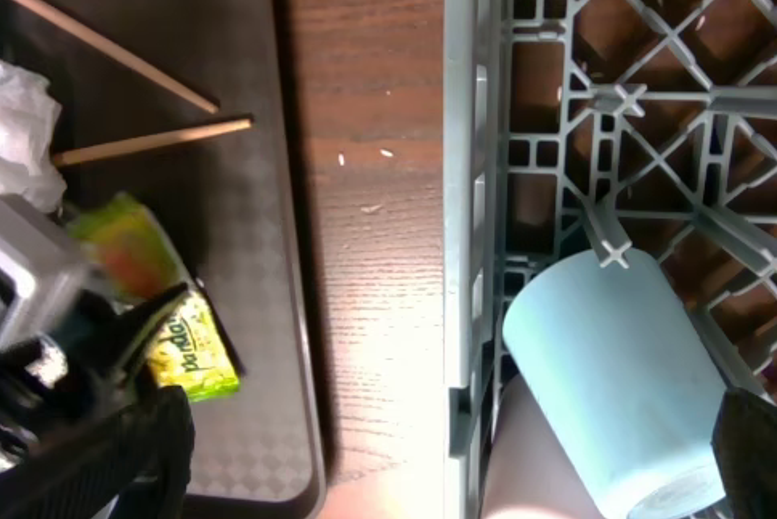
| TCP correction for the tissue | Left: 24.7 cm; up: 1.8 cm |
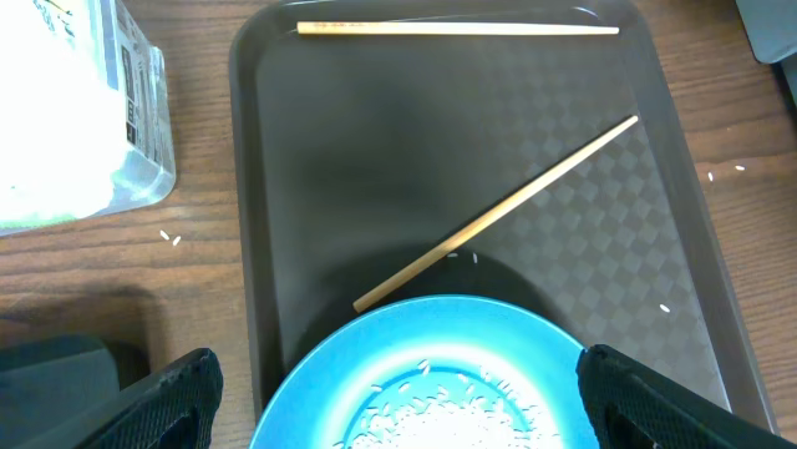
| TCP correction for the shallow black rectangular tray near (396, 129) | Left: 0.3 cm; up: 0.9 cm |
